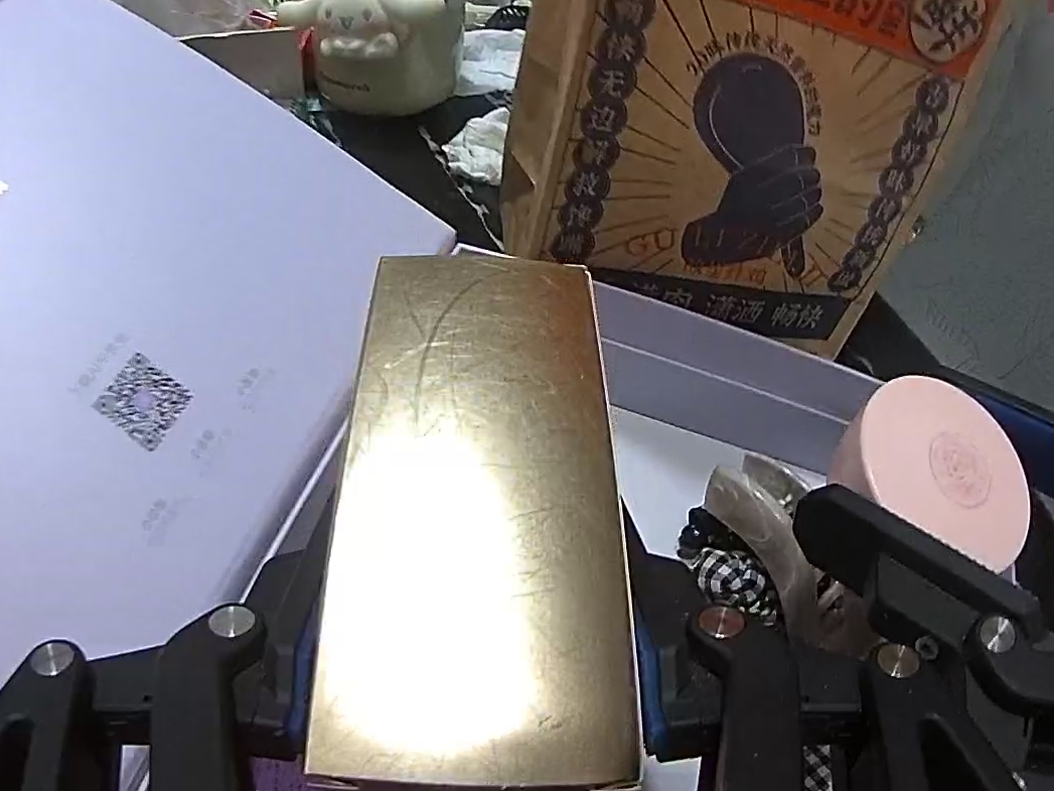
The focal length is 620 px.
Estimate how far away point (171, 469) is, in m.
0.129
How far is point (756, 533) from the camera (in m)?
0.163
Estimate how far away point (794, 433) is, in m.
0.209
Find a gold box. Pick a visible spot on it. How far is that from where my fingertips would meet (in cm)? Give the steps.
Where the fingertips would meet: at (468, 504), depth: about 13.1 cm
Gold box: at (474, 646), depth: about 7.4 cm
Ahead = object depth - fingertip depth = 7.4 - 13.1 = -5.7 cm
Right of the fingertips: about 0.1 cm
Down from the fingertips: about 0.5 cm
Distance = sqrt(ahead^2 + right^2 + down^2) = sqrt((-5.7)^2 + 0.1^2 + 0.5^2) = 5.7 cm
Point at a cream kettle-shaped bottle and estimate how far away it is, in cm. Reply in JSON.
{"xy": [385, 9], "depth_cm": 29.1}
